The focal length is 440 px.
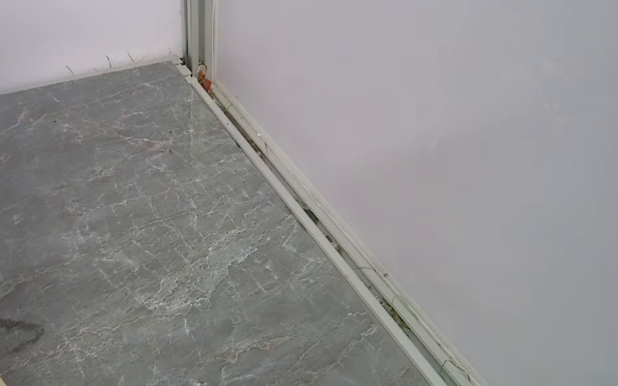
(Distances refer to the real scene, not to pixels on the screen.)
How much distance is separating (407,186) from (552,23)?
13.3cm

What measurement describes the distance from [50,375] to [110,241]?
0.11 metres

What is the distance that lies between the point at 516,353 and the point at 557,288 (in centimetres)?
5.4

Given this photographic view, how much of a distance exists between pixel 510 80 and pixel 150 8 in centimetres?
41.3

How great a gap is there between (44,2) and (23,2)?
0.073 feet

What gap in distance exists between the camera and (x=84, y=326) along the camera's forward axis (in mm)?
264

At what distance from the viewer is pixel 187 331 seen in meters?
0.28

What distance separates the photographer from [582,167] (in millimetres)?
272

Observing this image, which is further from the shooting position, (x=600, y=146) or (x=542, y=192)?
(x=542, y=192)

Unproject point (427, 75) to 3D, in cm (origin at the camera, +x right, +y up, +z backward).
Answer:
(7.4, 7.2, -33.4)

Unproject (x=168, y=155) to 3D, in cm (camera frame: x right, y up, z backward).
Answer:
(-13.4, 3.3, -40.4)

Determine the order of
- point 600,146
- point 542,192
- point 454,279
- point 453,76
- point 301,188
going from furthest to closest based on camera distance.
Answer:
point 301,188, point 454,279, point 453,76, point 542,192, point 600,146

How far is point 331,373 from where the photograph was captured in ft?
0.91

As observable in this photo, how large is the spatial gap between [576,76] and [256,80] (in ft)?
1.02

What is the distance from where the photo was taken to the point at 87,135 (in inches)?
15.94

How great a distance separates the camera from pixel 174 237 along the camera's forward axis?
33.4cm

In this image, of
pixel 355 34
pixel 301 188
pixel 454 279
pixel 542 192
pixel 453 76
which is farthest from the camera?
pixel 301 188

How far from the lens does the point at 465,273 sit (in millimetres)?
340

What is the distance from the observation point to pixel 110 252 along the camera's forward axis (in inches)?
12.22

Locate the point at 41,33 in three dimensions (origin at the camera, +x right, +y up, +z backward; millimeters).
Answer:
(-301, 170, -465)

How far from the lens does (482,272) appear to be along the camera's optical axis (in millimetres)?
329

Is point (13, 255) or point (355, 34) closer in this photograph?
point (13, 255)

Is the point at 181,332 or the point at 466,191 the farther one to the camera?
the point at 466,191
